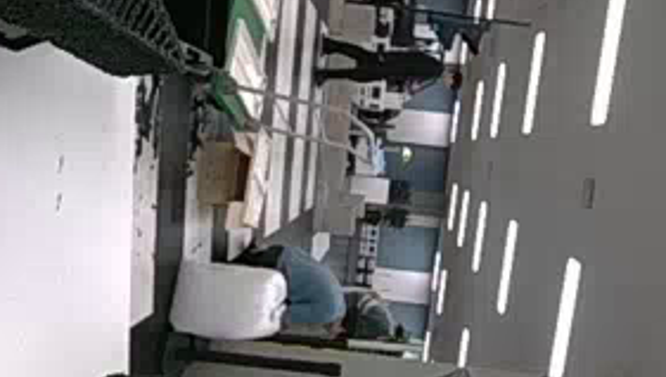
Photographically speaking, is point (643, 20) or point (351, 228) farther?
point (351, 228)

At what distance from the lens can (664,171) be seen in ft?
10.02

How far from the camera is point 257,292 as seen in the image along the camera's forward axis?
262.4cm

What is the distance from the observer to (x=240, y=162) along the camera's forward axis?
3121 mm

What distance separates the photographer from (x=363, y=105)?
962.4cm

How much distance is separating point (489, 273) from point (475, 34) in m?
3.56

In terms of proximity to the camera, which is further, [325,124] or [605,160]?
[325,124]

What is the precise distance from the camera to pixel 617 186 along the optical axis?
3723mm

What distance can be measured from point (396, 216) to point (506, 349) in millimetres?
6861

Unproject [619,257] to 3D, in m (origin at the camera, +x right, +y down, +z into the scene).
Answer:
(2.071, 0.493, 3.510)

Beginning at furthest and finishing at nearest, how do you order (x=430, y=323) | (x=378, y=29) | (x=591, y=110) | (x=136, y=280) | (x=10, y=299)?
1. (x=430, y=323)
2. (x=378, y=29)
3. (x=591, y=110)
4. (x=136, y=280)
5. (x=10, y=299)

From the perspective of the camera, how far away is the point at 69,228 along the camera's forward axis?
0.54 metres

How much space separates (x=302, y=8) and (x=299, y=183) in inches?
73.94

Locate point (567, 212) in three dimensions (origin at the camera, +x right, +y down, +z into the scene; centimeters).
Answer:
(225.1, 22.5, 474.4)

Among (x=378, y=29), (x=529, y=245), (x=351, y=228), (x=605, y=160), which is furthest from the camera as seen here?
(x=378, y=29)

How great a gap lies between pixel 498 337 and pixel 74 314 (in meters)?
6.93

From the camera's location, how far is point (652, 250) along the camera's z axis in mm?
3056

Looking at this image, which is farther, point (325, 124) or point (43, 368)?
point (325, 124)

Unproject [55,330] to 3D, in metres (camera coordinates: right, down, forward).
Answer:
(-0.277, 0.144, 0.530)

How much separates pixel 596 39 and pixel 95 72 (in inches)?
198.73

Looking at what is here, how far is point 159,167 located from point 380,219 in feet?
35.51

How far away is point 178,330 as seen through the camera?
8.656 ft

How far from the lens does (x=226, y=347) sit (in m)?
2.93
